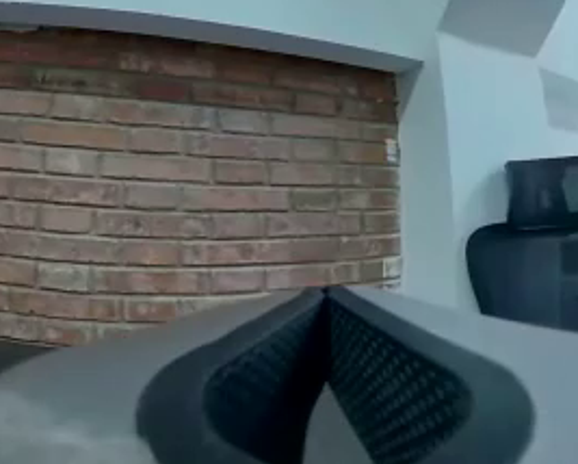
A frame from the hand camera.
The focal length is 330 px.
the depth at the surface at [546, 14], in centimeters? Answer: About 58 cm
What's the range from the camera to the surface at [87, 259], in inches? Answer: About 25 in
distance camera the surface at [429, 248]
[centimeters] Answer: About 74 cm
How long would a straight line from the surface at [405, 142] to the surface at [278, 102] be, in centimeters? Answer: About 34 cm
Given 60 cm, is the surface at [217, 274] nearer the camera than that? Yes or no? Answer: No
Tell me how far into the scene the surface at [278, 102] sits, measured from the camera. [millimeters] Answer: About 704 mm
